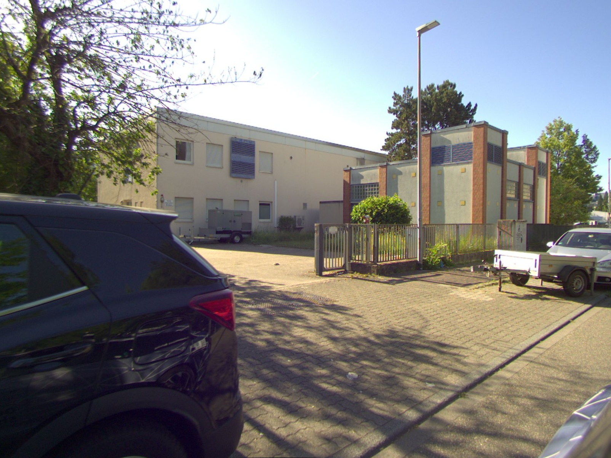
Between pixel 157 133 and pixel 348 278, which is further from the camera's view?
pixel 348 278

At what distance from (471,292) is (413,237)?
19.2ft

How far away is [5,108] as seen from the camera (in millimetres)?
5245

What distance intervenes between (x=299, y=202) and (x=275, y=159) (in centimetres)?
407

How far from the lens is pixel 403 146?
3494cm

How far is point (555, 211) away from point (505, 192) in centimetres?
1303

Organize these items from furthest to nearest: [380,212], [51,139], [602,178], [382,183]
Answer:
[602,178], [382,183], [380,212], [51,139]

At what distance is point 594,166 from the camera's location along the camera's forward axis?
45.5m

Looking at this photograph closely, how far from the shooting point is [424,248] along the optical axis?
469 inches

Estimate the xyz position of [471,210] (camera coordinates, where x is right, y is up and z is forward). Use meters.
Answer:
(8.26, 0.87, 19.55)

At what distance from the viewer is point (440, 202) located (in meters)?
20.6

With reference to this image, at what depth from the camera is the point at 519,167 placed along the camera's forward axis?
22538 millimetres

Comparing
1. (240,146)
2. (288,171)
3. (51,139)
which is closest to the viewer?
(51,139)

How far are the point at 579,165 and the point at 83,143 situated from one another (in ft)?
183

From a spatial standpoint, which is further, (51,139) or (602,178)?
(602,178)

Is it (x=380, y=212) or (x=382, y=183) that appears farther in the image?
(x=382, y=183)

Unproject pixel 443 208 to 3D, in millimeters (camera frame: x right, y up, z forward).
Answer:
(7256, 1038, 20549)

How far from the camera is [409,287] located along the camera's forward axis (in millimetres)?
8357

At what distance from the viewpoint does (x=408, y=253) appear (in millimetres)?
14095

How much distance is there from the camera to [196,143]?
24.5 metres

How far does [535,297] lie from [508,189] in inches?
581

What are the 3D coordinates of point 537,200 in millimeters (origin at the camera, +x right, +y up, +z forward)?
(14540, 1706, 24790)

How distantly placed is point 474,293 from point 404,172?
48.5ft
